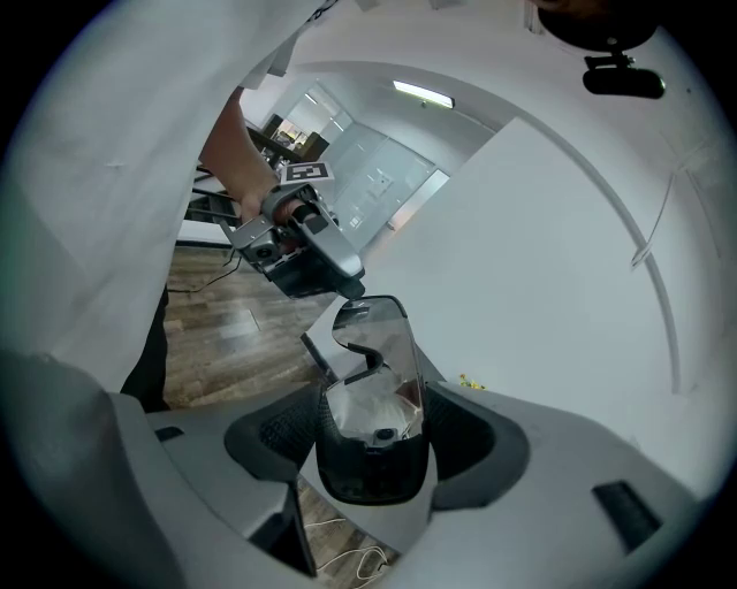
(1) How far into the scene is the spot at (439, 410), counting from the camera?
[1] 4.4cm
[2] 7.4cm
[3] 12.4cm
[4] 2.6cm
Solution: [2]
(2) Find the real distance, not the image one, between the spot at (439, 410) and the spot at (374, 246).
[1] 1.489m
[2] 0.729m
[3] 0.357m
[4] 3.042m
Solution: [4]
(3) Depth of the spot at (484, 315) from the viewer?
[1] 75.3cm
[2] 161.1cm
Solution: [1]
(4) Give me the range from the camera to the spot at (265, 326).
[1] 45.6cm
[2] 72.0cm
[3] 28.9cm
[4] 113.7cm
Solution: [4]
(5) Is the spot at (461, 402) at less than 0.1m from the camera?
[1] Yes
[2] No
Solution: [1]
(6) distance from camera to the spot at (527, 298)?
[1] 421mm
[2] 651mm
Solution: [2]
